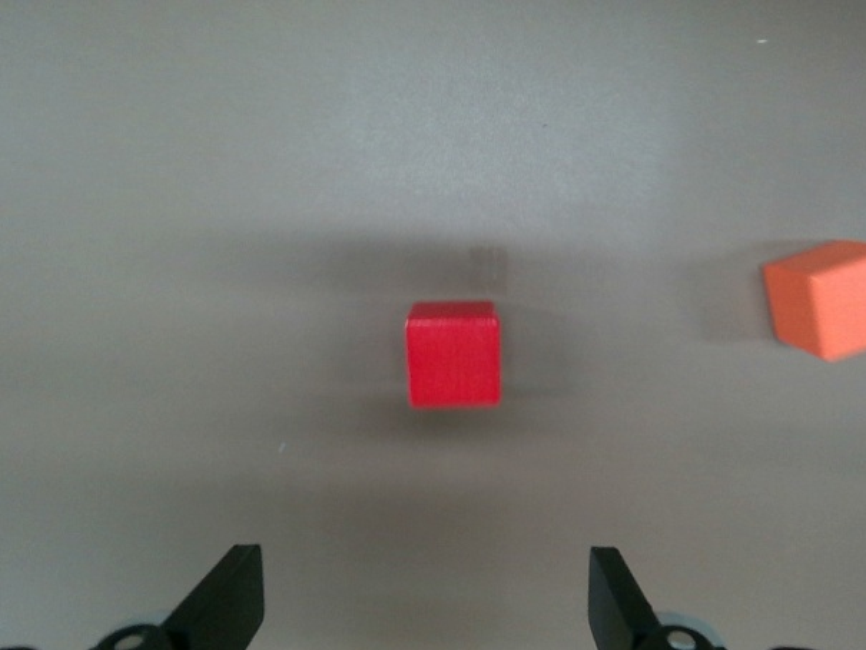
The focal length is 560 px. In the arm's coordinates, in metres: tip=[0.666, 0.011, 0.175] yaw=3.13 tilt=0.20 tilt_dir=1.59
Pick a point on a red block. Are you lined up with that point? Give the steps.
Red block: at (453, 337)
Spot straight below the gripper: (441, 392)
Offset right in the image ~ 0.007 m
Offset up in the image ~ 0.031 m
Image right, in the arm's axes = (cos(yaw), sin(yaw)) = (cos(3.13), sin(3.13)) = (-1.000, 0.012)
Image up, in the arm's axes = (-sin(yaw), cos(yaw)) = (-0.012, -1.000)
Move = offset right * image right + offset up * image up = 0.007 * (-1.000, 0.012) + 0.031 * (-0.012, -1.000) = (-0.007, -0.031) m
Target = tip + move = (0.666, 0.011) + (-0.007, -0.031) = (0.659, -0.020) m
Distance to move = sqrt((-0.007)**2 + (-0.031)**2) = 0.032 m
Lined up (within 0.02 m)? 0.032 >= 0.02, so no
